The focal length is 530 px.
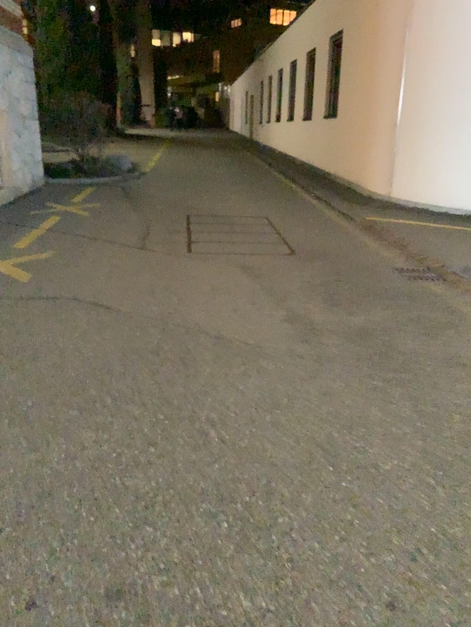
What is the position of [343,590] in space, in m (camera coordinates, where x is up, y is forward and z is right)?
(-0.90, 1.67, 0.35)

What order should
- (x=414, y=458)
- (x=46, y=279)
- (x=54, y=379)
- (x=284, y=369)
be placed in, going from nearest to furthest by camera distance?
(x=414, y=458)
(x=54, y=379)
(x=284, y=369)
(x=46, y=279)

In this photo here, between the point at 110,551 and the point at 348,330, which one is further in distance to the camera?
the point at 348,330

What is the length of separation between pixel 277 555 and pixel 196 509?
0.35 m

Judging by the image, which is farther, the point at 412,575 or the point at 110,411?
the point at 110,411

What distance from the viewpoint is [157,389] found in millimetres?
2801

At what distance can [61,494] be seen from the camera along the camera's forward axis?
2.02 metres

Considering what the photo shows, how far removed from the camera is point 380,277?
497 cm

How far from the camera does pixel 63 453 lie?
89.0 inches

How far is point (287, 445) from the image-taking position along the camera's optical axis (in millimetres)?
2385

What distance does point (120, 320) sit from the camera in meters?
3.64

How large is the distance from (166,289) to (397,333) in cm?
184

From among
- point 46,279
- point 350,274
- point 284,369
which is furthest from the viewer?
point 350,274

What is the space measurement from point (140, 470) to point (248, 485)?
1.48ft

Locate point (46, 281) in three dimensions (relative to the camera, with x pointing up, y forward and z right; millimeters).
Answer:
(205, 4316, -1540)

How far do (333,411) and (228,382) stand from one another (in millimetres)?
600

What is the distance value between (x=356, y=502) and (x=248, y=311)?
6.78 ft

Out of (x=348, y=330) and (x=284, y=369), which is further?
(x=348, y=330)

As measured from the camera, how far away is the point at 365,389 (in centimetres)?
290

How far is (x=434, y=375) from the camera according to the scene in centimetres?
309

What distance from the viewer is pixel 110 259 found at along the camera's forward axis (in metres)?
4.97

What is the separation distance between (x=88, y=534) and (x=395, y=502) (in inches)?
45.8

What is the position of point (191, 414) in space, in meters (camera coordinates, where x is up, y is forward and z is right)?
(-0.53, 2.60, -0.21)
